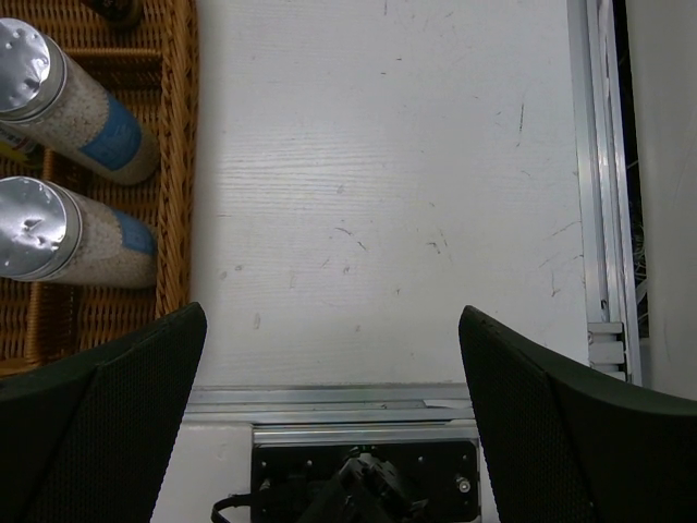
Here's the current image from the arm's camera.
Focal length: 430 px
Question: Tell me how far into the scene the basket wall at (180, 163) sits, measured from the camera. I need it in centimeters.
Answer: 34.5 cm.

Question: depth from camera for the silvery cylinders at (65, 104)
I need it in centimeters.
Answer: 26.0 cm.

Question: Tell which is farther away: point (526, 439) or point (33, 97).
Answer: Point (33, 97).

Question: what's the real distance point (33, 97) to the basket wall at (180, 163)
I need it in centimeters.
Answer: 11.3 cm.

